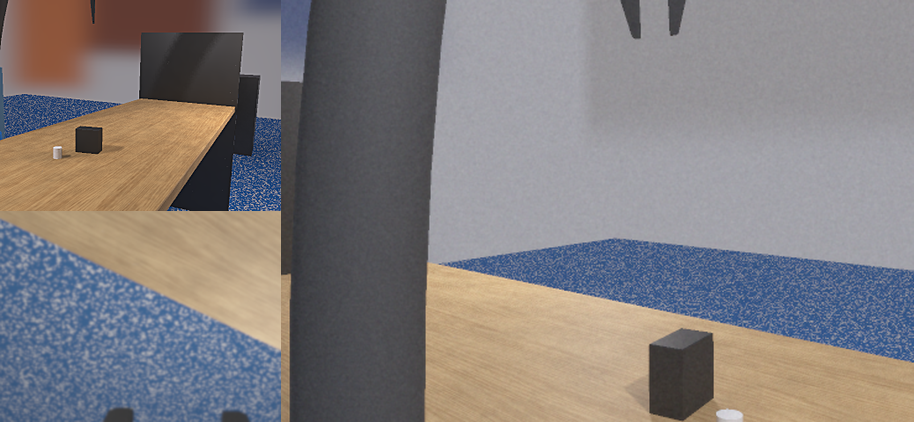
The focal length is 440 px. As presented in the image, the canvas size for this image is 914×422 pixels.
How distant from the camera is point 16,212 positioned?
1.670 ft

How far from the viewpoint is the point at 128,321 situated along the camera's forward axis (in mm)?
1652

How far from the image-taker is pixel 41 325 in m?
1.727

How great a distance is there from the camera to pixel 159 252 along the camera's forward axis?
527 millimetres

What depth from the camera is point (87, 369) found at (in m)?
1.930

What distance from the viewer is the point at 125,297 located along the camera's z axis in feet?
5.106

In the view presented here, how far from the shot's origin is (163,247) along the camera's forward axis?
52.0 centimetres
